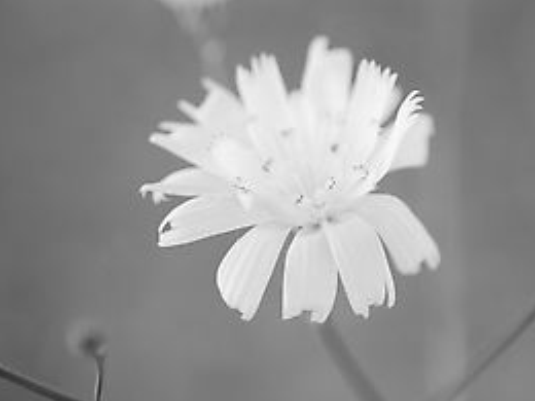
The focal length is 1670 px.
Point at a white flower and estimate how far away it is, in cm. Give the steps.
Pixel: (301, 181)
Endpoints: (167, 122), (437, 247)
Span in the image = √((437 - 167)² + (247 - 122)²) = 298 px
Real span ≈ 3.1 cm
Distance from the camera = focal length · real span / span in the image = 1670 · 3.1 / 298 = 17.4 cm
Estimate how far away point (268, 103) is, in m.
0.186
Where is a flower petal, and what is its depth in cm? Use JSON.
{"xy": [361, 262], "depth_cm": 17.0}
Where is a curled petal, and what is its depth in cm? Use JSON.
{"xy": [309, 276], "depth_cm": 17.1}
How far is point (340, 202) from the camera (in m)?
0.177
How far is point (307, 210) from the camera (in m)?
0.176
